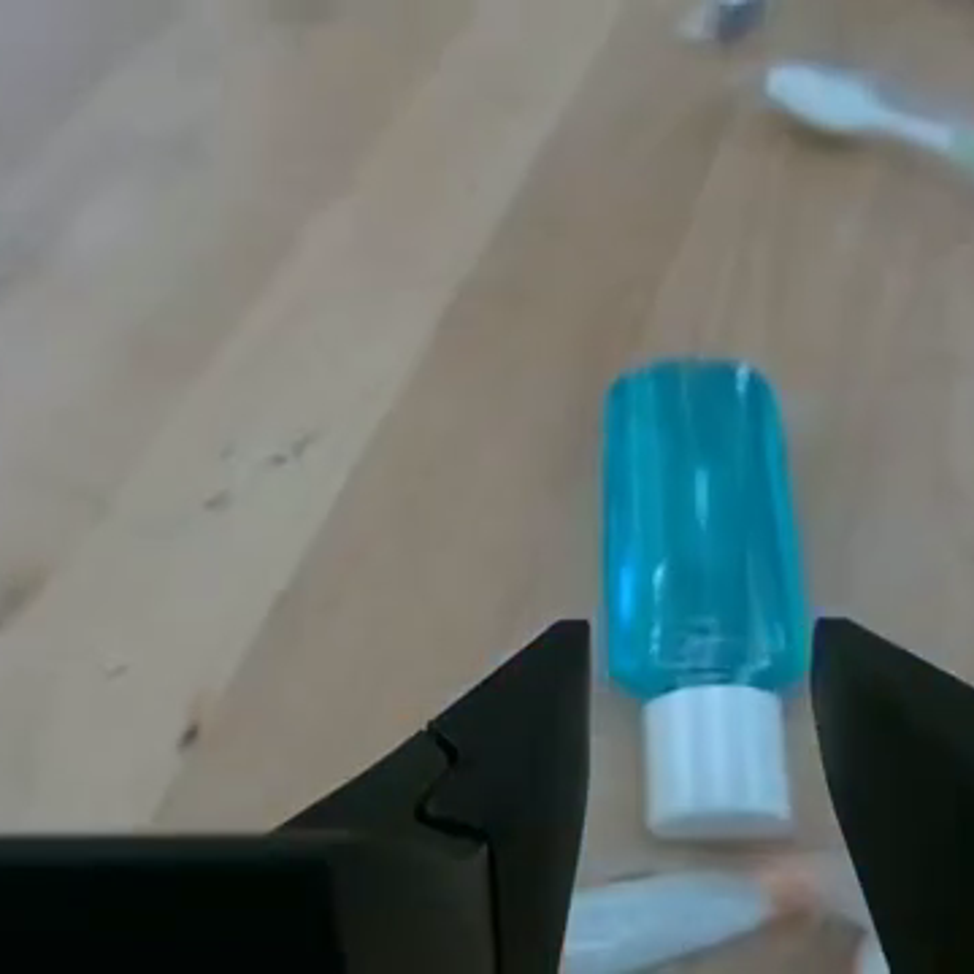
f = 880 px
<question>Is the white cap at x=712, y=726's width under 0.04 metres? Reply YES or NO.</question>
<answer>YES</answer>
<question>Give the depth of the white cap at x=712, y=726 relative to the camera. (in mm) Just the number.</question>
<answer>134</answer>
